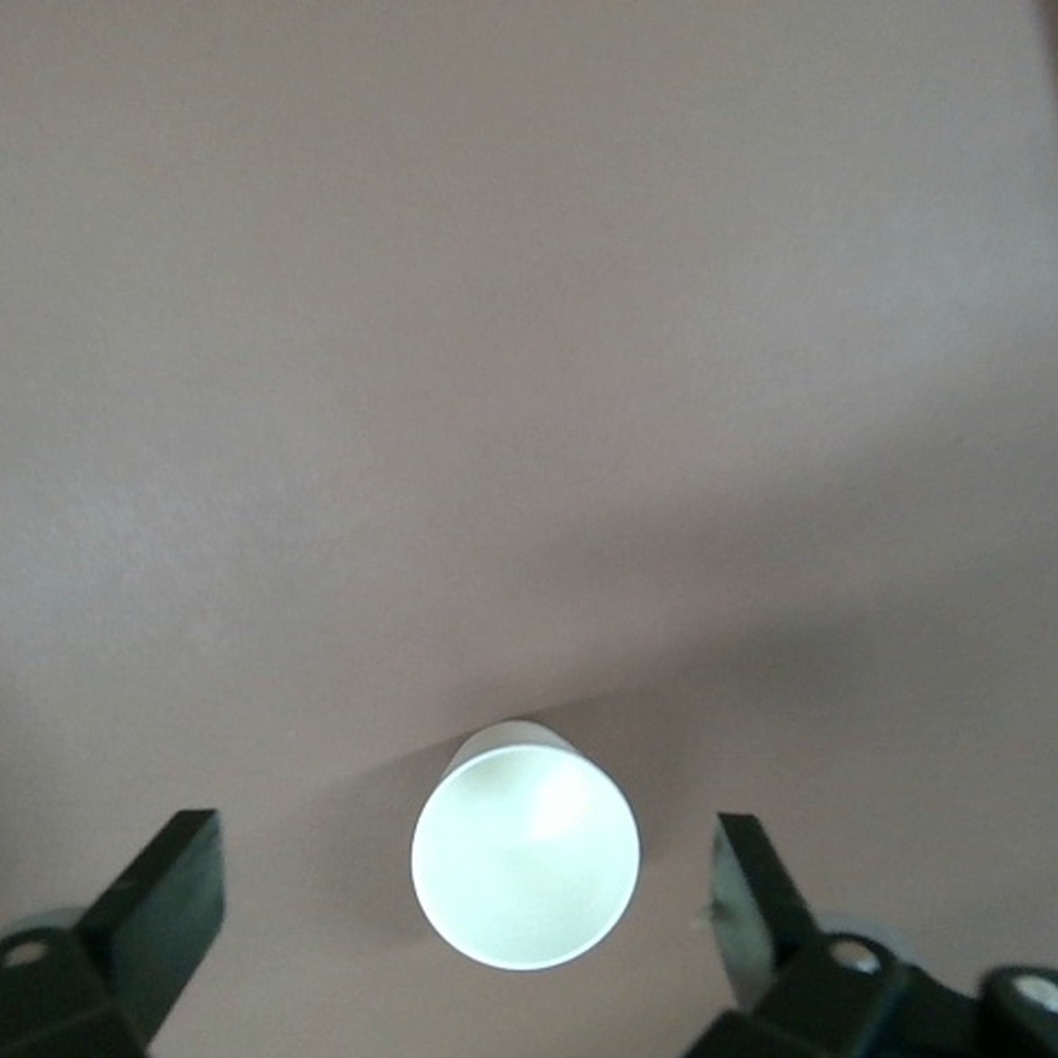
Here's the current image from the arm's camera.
Quick check: width of the white cup near (x=497, y=898)?
a: 7.2 centimeters
b: 3.6 centimeters
=> a
